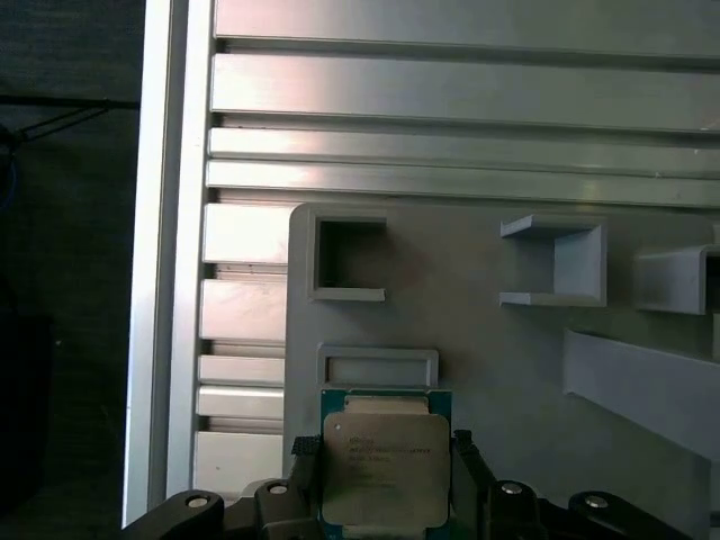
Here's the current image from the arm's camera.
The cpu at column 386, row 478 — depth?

Somewhere near 14.8 centimetres.

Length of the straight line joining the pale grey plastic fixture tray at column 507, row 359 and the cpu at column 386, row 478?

Around 10.5 centimetres, point to point.

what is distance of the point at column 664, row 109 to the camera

23.3 centimetres.

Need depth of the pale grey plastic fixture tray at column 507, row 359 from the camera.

22.6 centimetres, roughly.

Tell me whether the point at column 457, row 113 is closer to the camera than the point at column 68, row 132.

yes

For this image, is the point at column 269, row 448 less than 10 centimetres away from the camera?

no

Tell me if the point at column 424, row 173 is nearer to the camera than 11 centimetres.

no

